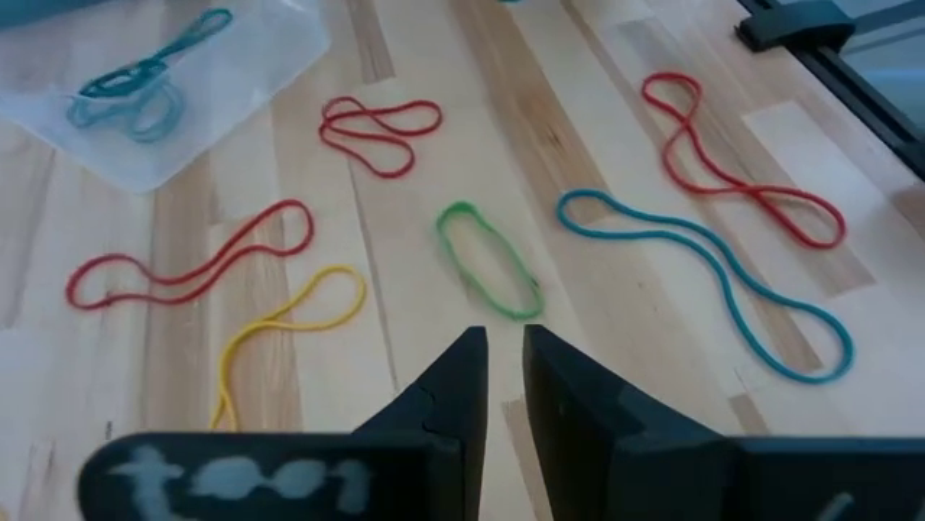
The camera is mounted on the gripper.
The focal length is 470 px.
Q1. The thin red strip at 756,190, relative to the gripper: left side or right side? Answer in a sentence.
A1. From the hand's current position, the thin red strip at 756,190 is to the right.

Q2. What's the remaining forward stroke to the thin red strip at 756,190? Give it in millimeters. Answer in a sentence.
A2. Only counting the approach direction, the thin red strip at 756,190 is forward of the fingertip plane by 139 millimeters.

